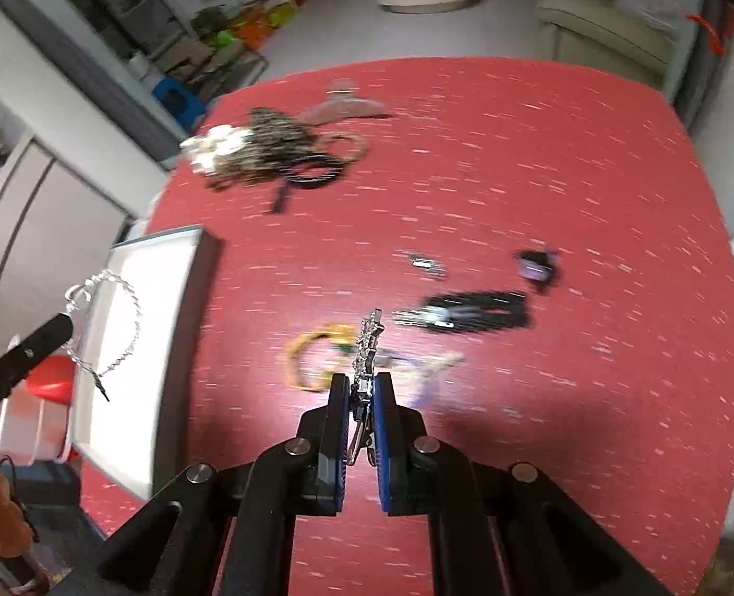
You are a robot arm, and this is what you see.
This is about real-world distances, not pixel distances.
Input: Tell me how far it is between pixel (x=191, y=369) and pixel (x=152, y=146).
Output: approx. 1584 millimeters
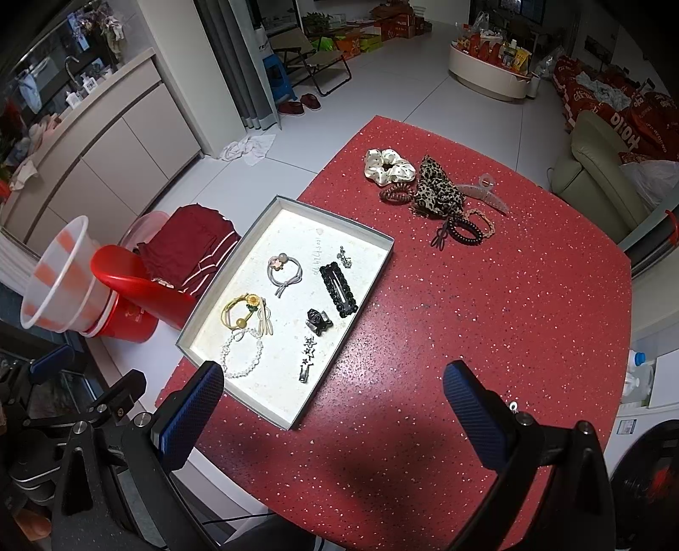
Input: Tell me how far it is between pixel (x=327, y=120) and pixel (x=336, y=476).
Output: approx. 1717 millimeters
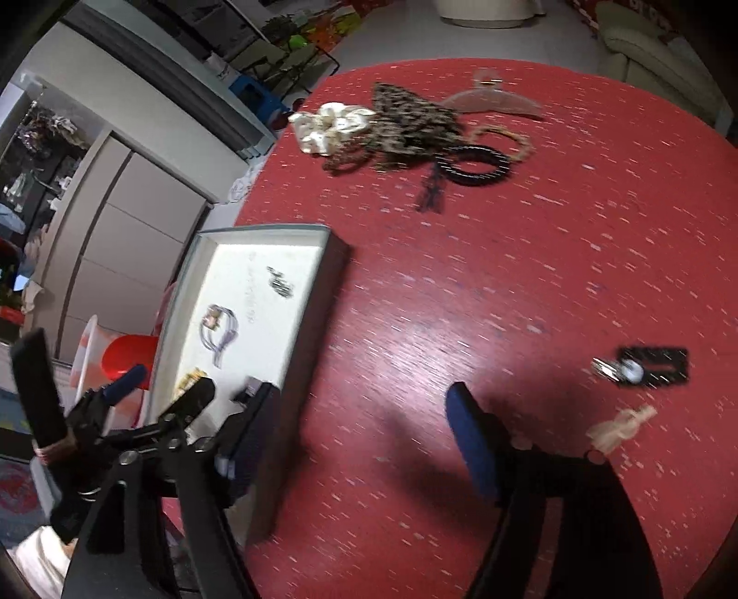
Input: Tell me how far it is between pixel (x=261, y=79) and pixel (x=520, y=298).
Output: approx. 1979 millimeters
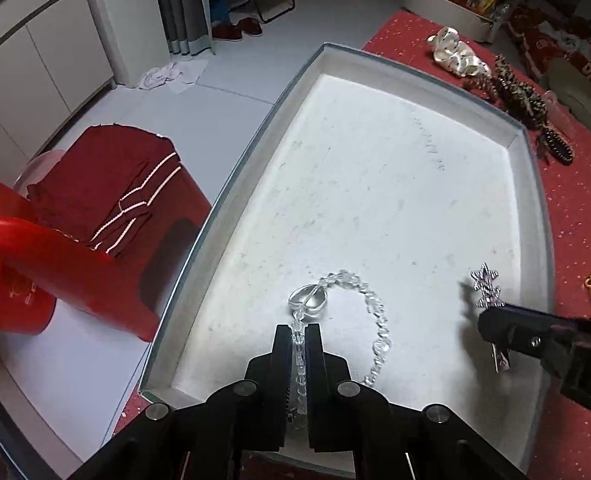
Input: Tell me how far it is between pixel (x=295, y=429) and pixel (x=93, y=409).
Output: approx. 824 millimeters
